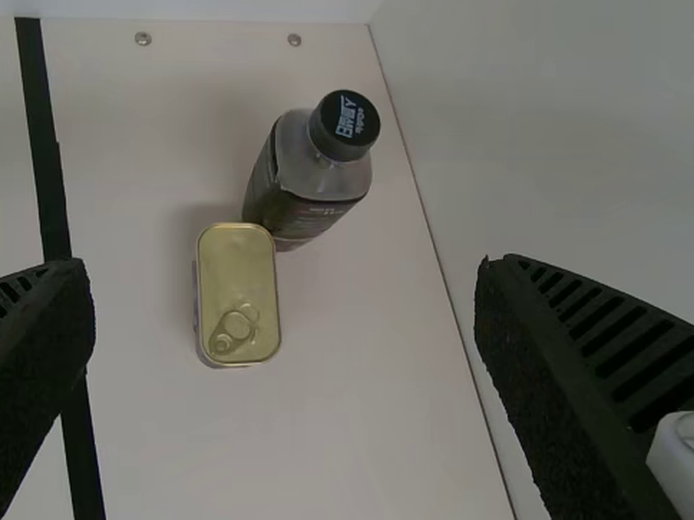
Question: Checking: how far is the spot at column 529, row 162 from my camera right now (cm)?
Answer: 41.0 centimetres.

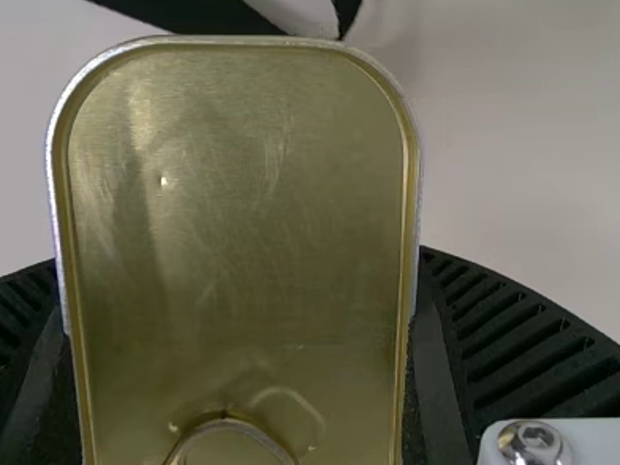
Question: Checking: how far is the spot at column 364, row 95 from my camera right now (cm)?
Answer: 9.4 centimetres.

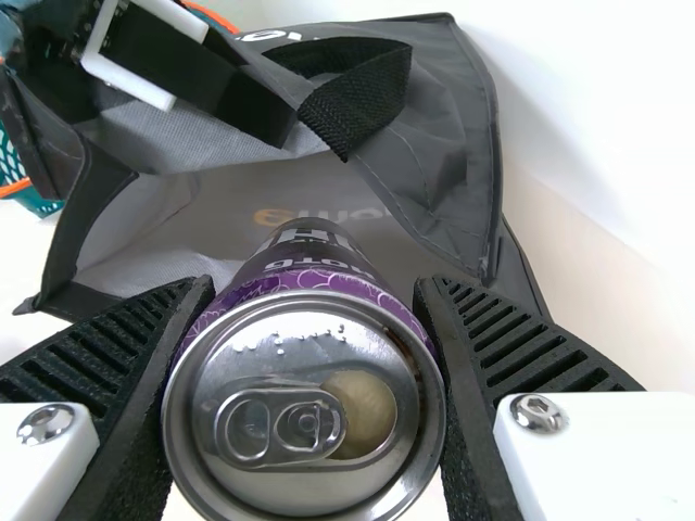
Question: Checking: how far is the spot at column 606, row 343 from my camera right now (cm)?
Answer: 38.0 centimetres.

